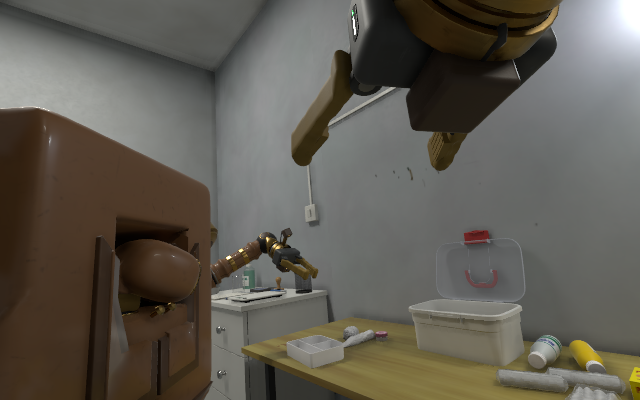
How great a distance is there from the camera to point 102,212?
29.4cm

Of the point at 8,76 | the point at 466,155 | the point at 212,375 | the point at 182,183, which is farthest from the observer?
the point at 8,76

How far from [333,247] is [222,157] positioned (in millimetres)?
1558

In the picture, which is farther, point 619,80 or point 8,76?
point 8,76

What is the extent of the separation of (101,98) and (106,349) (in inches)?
99.77

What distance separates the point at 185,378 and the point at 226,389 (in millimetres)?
1040

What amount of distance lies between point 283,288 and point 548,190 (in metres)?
1.230

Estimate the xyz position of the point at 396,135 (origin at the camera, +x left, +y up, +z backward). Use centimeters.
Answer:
(-30.6, 25.8, -120.9)

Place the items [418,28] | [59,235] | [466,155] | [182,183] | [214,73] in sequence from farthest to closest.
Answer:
[214,73] > [466,155] > [182,183] > [59,235] > [418,28]

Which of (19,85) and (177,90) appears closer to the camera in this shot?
(19,85)

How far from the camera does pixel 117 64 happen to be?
2.314 metres

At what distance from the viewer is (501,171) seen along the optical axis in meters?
0.908

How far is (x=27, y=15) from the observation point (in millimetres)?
2020

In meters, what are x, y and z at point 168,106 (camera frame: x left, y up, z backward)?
(1.254, 0.774, -2.500)

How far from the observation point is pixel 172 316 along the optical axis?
39.3cm

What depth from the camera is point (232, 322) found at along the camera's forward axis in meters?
1.258

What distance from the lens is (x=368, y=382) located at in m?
0.656

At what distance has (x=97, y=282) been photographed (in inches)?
10.87

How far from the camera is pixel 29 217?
23.1 centimetres

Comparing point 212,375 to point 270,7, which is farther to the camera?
point 270,7

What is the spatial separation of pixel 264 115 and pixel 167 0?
3.308 feet

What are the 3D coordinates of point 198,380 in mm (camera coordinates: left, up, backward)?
(179, -266, -445)

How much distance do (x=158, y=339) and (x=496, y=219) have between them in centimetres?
91.7
